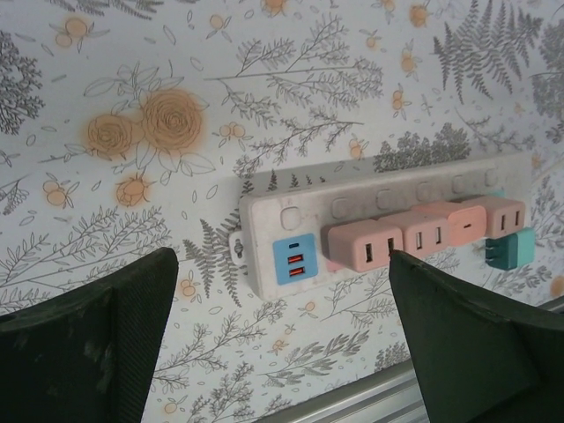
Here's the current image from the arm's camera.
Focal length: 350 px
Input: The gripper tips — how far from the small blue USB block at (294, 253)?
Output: I'd put it at 4.3 inches.
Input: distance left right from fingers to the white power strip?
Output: Should be 0.2 inches left.
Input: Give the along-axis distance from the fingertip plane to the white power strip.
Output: Roughly 2.9 inches.
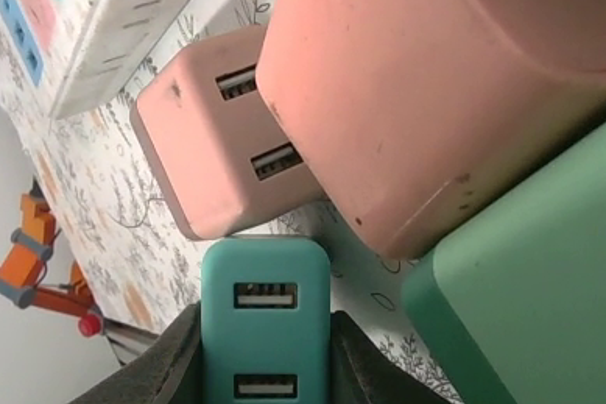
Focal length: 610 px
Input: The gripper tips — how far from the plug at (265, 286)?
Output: I'd put it at 1.2 inches.
